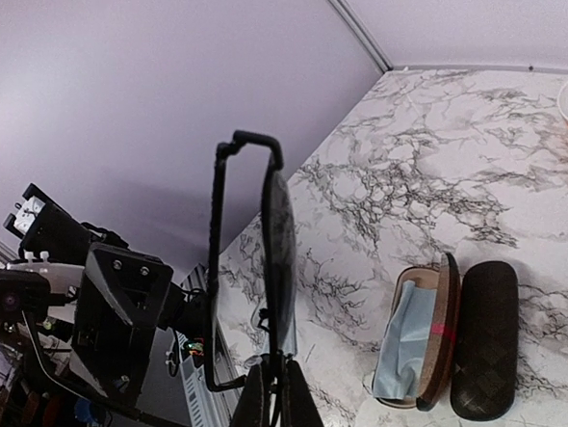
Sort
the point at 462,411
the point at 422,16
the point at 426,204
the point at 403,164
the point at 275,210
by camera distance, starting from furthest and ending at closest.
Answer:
the point at 422,16, the point at 403,164, the point at 426,204, the point at 462,411, the point at 275,210

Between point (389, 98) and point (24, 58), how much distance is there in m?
0.83

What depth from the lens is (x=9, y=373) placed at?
2296mm

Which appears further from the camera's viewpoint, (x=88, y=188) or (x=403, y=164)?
(x=88, y=188)

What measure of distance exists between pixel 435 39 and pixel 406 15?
8.2 centimetres

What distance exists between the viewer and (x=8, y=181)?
0.58m

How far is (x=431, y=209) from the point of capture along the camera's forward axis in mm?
436

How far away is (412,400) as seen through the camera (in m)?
0.28

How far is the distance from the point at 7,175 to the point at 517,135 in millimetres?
991

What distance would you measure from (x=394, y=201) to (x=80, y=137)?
652mm

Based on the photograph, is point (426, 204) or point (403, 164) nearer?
point (426, 204)

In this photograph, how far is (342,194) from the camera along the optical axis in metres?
0.60

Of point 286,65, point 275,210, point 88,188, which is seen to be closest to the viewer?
point 275,210

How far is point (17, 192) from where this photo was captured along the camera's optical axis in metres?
0.60

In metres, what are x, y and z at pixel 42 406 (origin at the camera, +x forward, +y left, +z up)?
(2.082, 2.146, -1.751)

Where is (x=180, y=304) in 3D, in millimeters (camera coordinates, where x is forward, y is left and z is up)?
(586, 192, -170)

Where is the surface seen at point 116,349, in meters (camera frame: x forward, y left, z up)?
(0.227, 0.133, -0.109)

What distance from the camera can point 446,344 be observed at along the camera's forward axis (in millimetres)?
253

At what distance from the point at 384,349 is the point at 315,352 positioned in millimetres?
132

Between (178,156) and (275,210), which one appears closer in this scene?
(275,210)

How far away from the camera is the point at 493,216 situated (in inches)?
14.00

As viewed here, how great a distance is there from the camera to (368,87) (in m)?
0.86

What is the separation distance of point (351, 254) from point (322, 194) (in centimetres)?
18.7
